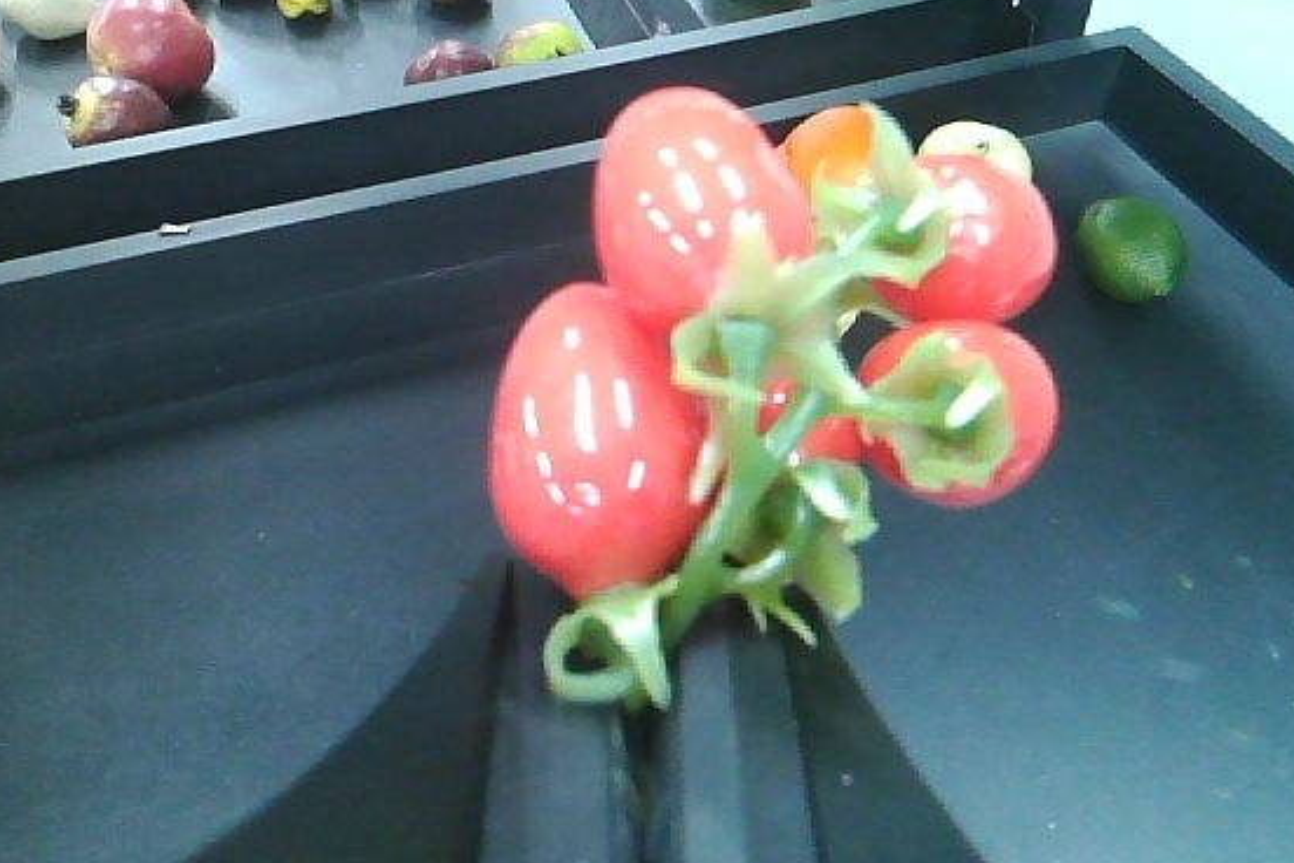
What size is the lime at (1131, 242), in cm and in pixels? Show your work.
True span ≈ 7.6 cm
Opposite edges: (1120, 196), (1146, 301)
Span in the image = √((1146 - 1120)² + (301 - 196)²) = 108 px
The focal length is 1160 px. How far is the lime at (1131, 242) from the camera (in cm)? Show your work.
Depth = focal length × true span / span in the image = 1160 × 7.6 / 108 = 81.6 cm
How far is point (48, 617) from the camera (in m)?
0.668
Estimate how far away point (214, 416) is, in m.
0.773
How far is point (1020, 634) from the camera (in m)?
0.630
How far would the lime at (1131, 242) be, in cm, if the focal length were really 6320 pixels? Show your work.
Depth = focal length × true span / span in the image = 6320 × 7.6 / 108 = 444.7 cm
